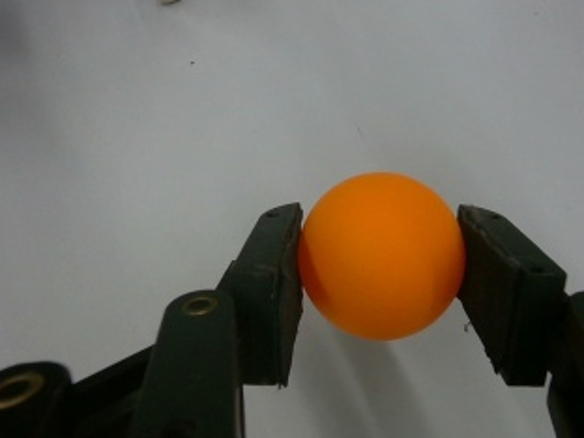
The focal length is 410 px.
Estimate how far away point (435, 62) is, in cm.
18.6
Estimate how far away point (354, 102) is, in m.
0.176
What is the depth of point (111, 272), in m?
0.144
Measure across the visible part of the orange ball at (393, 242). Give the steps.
Actual size ≈ 3.2 cm
Edge pixels: (323, 313), (439, 197)
Apparent size = sqrt((439 - 323)^2 + (313 - 197)^2) = 164 px
